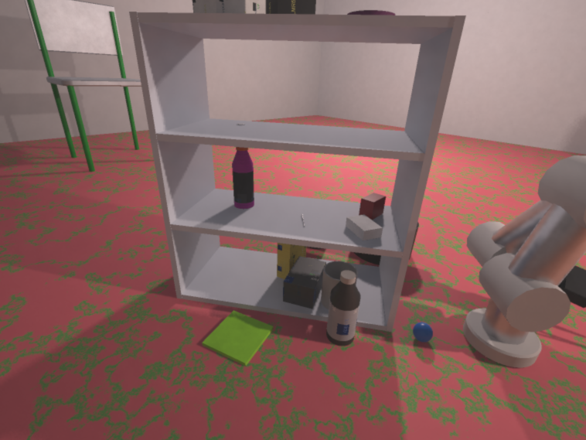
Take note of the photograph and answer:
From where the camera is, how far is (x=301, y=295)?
0.717 m

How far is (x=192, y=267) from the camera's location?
0.802 meters

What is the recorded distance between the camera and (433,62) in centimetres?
52.2

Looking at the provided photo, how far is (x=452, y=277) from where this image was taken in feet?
2.897

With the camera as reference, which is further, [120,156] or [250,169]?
[120,156]

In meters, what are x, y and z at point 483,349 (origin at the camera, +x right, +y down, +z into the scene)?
(0.399, 0.270, 0.626)

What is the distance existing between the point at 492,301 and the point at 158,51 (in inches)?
32.84

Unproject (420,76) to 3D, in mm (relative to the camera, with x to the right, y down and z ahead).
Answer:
(262, -295, 616)

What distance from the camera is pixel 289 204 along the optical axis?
0.796 m

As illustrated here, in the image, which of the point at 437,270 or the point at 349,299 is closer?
the point at 349,299

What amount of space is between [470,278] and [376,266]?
0.880 ft

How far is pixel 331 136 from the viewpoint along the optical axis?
0.625m

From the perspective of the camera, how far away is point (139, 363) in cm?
59.3

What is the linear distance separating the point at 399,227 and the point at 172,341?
546mm

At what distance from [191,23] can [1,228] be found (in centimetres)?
107.3

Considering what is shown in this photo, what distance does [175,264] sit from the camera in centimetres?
71.8
